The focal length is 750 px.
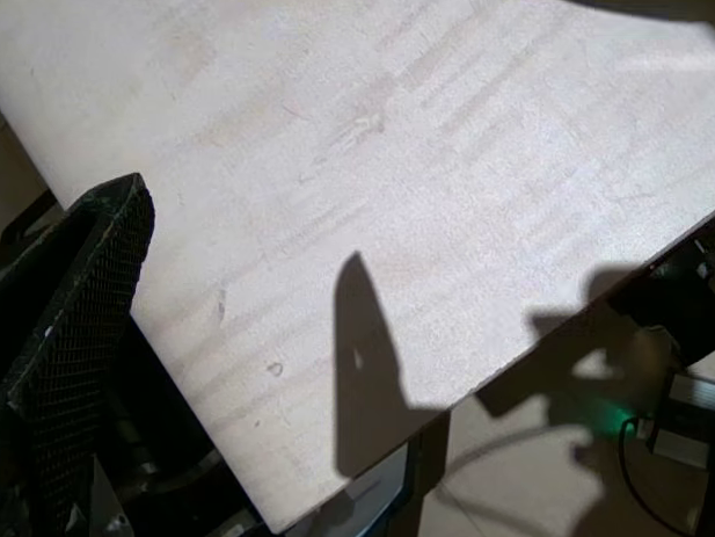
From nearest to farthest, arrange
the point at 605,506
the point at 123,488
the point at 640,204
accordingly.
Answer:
the point at 640,204 → the point at 123,488 → the point at 605,506

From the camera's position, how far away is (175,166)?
0.871ft

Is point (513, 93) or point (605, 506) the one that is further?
point (605, 506)

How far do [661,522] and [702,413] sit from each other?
15.8 cm

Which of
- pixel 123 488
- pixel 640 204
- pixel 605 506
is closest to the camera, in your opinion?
pixel 640 204

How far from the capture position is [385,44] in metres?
0.245

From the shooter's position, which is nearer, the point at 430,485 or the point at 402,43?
the point at 402,43

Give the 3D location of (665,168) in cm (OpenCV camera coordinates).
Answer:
(9.1, -3.0, 21.8)

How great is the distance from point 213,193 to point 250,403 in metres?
0.072

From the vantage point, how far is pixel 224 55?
0.860 ft

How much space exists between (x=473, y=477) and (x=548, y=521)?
0.117 meters

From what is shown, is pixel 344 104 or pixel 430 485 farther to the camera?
pixel 430 485

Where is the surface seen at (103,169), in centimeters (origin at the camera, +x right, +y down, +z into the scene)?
(-9.2, -3.6, 27.3)

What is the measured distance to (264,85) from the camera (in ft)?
0.843

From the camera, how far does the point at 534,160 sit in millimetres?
228

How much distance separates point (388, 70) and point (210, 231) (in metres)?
0.082

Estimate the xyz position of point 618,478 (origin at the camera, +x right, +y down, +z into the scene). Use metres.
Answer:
(0.352, 0.282, 1.017)

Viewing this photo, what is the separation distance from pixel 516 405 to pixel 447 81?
0.887 meters

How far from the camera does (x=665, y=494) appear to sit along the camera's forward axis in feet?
3.263

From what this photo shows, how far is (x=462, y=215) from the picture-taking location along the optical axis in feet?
0.770

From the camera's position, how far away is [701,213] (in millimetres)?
216

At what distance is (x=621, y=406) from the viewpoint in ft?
3.340

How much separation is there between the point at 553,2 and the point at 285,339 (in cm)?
13.7
